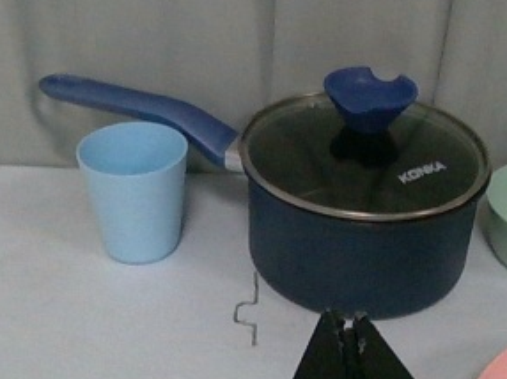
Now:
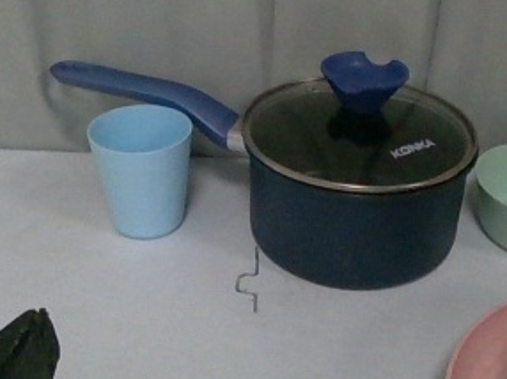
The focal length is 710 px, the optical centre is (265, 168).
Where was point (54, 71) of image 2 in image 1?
[43, 86]
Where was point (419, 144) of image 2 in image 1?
[428, 167]
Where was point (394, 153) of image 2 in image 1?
[401, 177]
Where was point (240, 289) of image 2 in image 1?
[238, 319]
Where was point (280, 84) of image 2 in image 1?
[281, 99]
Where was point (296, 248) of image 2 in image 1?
[298, 277]
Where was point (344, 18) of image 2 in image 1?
[348, 31]
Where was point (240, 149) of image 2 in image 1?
[238, 169]
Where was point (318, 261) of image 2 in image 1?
[320, 290]
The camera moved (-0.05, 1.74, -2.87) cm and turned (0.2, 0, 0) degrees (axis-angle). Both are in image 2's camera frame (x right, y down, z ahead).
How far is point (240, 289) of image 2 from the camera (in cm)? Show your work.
In image 1: (238, 319)
Lens distortion: small
Without the rotation = (238, 319) rotated by (-0.2, 0, 0) degrees = (238, 322)
Parallax in y = 322 - 289 = 33 px
Pixels from centre = 322 - 168 = 154 px
Depth = (focal length * move down - pixels from centre * move ahead) / parallax = (710 * 1.74 - 154 * (-2.87)) / 33 = (1235.4 - (-441.98)) / 33 = 1677.38 / 33 = 50.8 cm
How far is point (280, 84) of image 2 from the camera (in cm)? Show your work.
In image 1: (281, 99)
Lens distortion: small
Without the rotation = (281, 99) rotated by (-0.2, 0, 0) degrees = (281, 102)
Parallax in y = 102 - 84 = 18 px
Pixels from centre = 102 - 168 = -66 px
Depth = (focal length * move down - pixels from centre * move ahead) / parallax = (710 * 1.74 - (-66) * (-2.87)) / 18 = (1235.4 - 189.42) / 18 = 1045.98 / 18 = 58.1 cm
